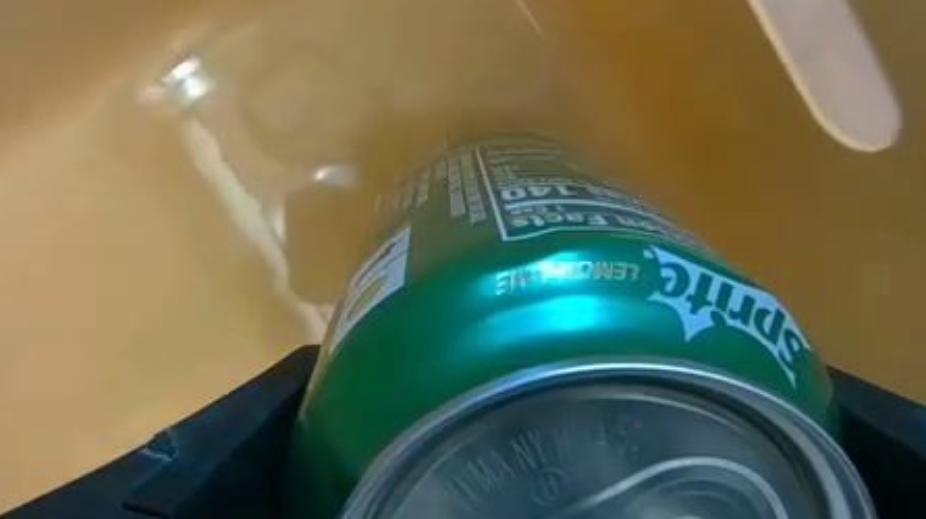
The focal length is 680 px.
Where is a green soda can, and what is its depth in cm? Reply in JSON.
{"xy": [574, 478], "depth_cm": 6.6}
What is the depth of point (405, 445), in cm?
6.2
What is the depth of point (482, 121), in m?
0.192
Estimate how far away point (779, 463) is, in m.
0.067
